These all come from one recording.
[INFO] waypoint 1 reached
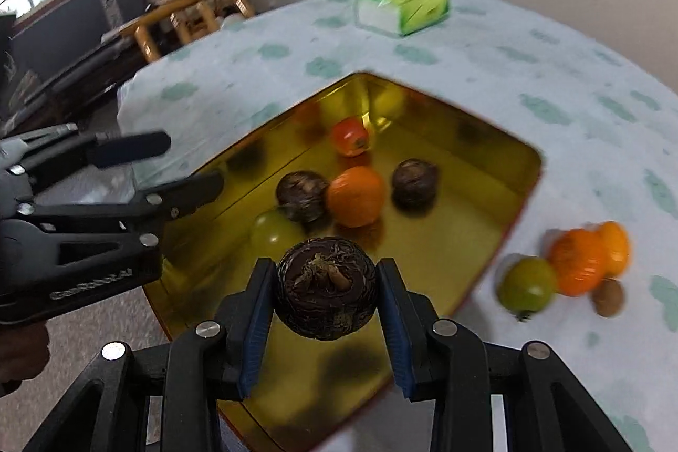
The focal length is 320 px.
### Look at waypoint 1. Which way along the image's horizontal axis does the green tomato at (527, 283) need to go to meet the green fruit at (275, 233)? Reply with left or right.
left

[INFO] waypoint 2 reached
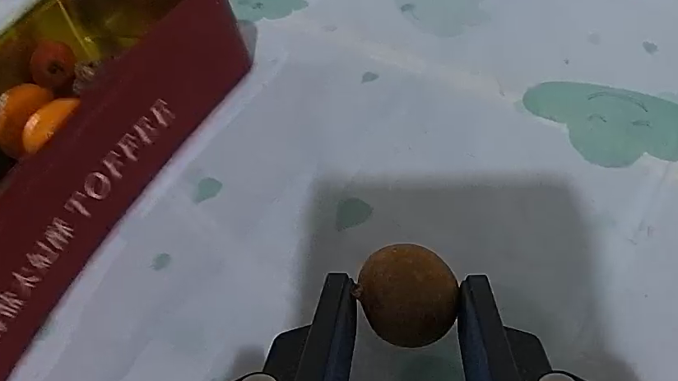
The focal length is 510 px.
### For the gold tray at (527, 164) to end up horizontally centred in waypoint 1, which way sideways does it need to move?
left

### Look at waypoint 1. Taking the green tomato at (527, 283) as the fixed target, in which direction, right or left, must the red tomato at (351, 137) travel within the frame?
right

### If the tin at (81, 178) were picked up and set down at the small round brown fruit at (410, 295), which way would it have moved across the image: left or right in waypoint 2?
right

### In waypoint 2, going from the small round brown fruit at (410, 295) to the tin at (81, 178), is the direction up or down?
up

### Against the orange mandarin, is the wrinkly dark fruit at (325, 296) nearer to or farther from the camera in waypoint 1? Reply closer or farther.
closer

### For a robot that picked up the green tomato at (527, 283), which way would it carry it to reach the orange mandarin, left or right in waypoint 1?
left

